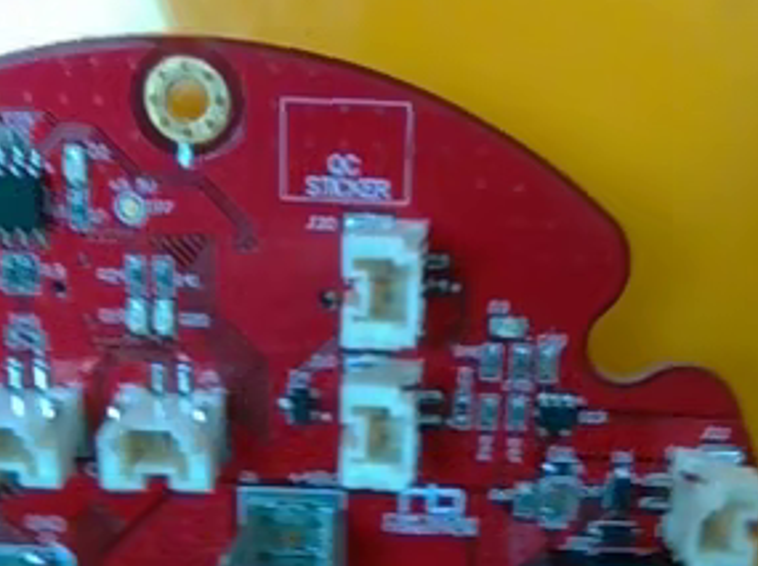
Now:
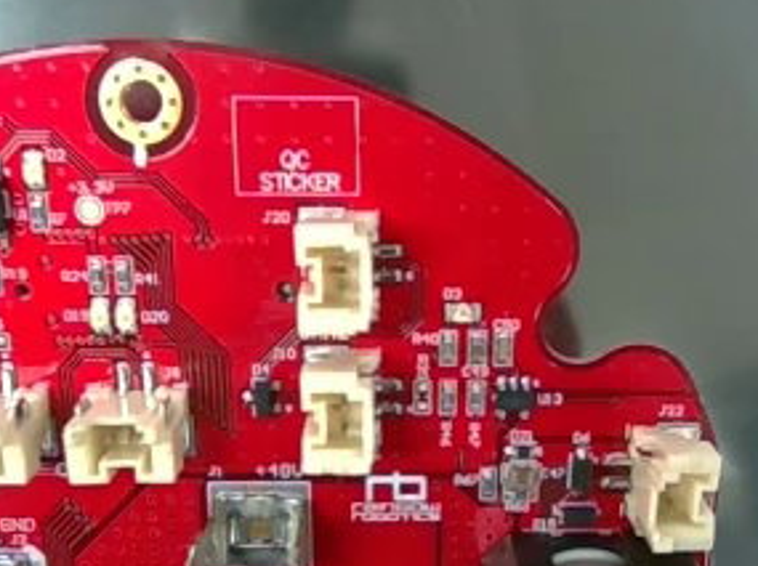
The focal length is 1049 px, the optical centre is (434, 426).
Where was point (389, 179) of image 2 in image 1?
moved
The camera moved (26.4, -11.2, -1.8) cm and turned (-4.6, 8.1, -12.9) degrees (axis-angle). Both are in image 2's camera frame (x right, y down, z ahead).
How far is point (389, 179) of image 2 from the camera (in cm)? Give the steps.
In image 1: it moved, so can't triangulate
Depth ≈ 9.5 cm
